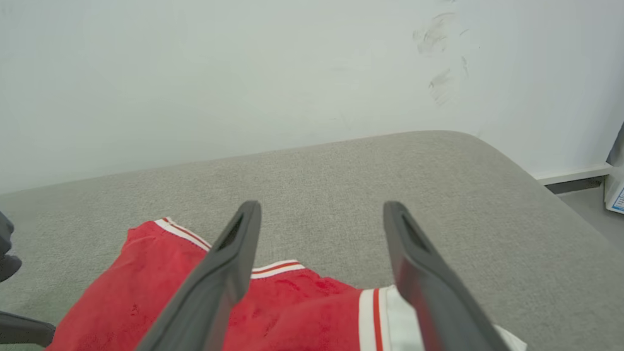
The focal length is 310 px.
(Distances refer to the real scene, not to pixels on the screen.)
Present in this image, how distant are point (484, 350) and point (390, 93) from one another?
0.639 metres

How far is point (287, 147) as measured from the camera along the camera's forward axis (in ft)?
2.254

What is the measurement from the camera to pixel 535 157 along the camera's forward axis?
30.94 inches

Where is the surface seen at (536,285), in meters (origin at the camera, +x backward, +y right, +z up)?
(-0.246, 0.189, -0.093)

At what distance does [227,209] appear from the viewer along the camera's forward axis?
1.167 ft

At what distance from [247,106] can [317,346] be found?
536 mm

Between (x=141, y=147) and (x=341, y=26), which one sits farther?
(x=141, y=147)

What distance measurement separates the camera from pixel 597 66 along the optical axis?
2.187 feet

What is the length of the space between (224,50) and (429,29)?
1.269 feet

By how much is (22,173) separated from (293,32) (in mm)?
647

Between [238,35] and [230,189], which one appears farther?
[238,35]

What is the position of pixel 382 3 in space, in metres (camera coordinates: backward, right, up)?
(-0.560, 0.126, 0.308)

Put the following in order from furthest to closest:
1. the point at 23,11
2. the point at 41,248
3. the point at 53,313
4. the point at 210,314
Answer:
the point at 23,11
the point at 41,248
the point at 53,313
the point at 210,314

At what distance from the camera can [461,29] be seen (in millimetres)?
597

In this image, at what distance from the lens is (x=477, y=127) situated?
2.348 feet

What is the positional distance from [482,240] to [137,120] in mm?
634

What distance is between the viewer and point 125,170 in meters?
0.672

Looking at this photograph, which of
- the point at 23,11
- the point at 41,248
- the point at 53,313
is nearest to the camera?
the point at 53,313

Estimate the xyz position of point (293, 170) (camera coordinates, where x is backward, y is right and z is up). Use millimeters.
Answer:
(-424, -25, 7)

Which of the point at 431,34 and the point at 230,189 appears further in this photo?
the point at 431,34

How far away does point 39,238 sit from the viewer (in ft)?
1.148

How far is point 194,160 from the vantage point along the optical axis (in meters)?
0.675

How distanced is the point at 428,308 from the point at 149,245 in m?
0.231
